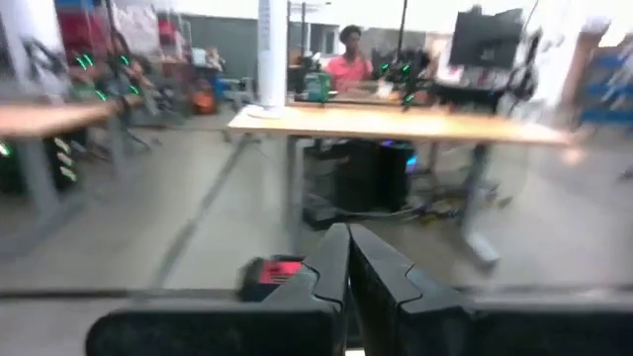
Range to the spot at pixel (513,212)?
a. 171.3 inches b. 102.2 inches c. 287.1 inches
b.
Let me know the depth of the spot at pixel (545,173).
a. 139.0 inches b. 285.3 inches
a.
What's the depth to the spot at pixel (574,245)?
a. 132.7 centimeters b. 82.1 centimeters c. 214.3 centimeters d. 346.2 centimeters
c.
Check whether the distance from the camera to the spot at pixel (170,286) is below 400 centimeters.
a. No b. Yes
b.
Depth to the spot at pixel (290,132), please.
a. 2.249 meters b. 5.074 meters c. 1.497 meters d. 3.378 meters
c.
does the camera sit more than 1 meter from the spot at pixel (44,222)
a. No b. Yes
b.
